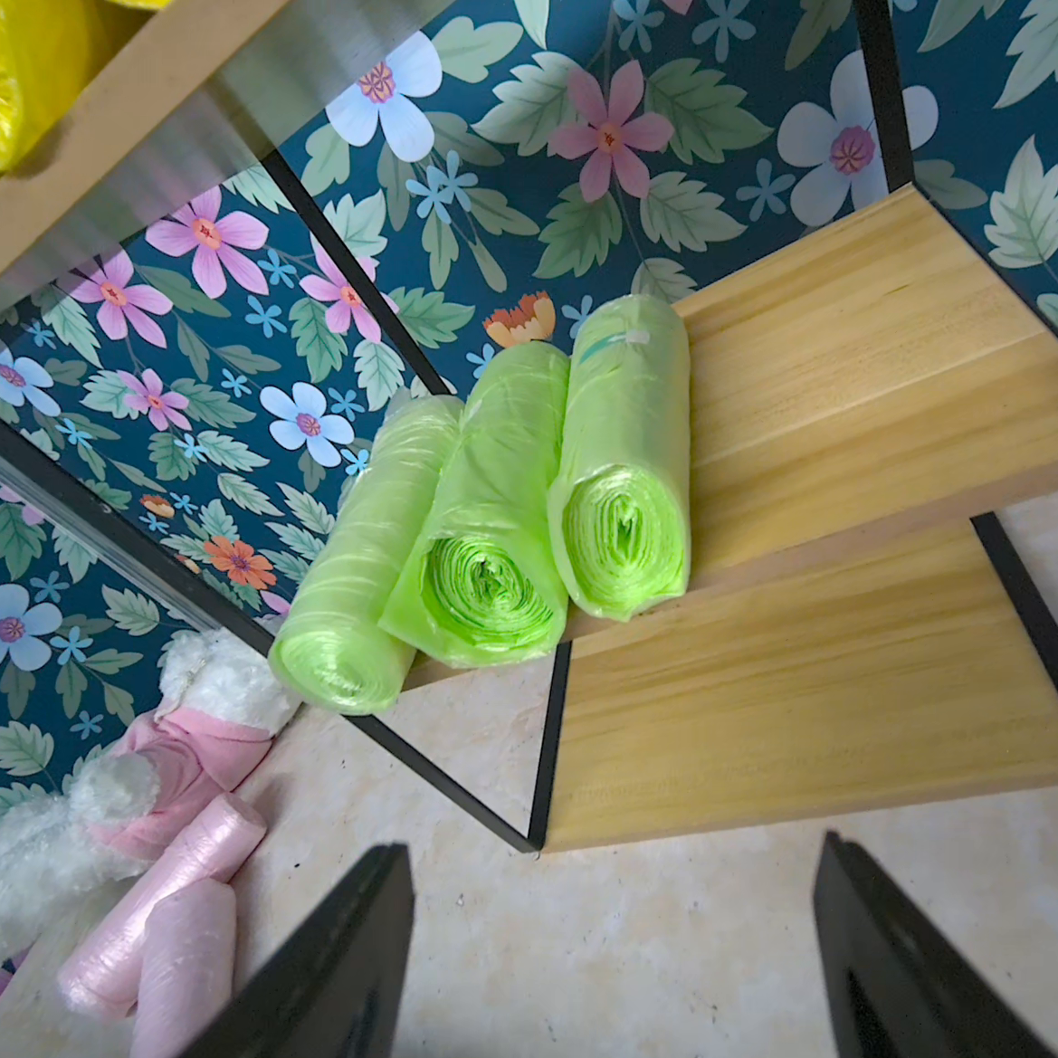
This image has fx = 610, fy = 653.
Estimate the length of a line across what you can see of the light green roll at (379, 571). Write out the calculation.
Physical span ~ 13.6 cm
Edge pixels: (321, 704), (455, 399)
Span in the image = sqrt((455 - 321)**2 + (704 - 399)**2) = 333 px
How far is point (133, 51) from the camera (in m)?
0.114
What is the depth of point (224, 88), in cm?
13.1
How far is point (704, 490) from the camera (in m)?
0.224
